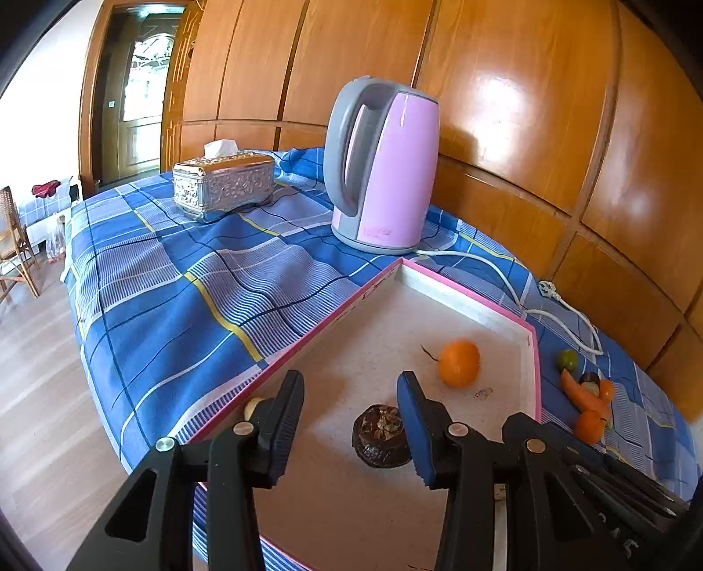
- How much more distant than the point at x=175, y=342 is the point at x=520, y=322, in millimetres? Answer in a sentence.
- Taking the point at x=175, y=342 as the reference, the point at x=520, y=322 is farther away by 83 mm.
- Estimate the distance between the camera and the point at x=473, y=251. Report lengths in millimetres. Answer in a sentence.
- From where the picture was taken, the point at x=473, y=251 is about 476 mm away.
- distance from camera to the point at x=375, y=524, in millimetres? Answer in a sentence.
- From the look of it, the point at x=375, y=524 is 118 mm from the camera.
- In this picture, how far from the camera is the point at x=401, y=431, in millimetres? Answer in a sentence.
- The camera sees the point at x=401, y=431 at a depth of 147 mm.
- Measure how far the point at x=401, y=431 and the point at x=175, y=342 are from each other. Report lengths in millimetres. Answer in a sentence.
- The distance from the point at x=401, y=431 to the point at x=175, y=342 is 182 mm.
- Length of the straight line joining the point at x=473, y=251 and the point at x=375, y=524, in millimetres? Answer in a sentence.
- The distance from the point at x=473, y=251 to the point at x=375, y=524 is 483 mm.
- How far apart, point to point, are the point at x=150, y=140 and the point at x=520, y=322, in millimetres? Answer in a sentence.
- The actual distance between the point at x=150, y=140 and the point at x=520, y=322 is close to 4430 mm.
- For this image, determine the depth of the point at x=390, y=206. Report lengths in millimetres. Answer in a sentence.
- Along the camera's viewing axis, the point at x=390, y=206 is 342 mm out.
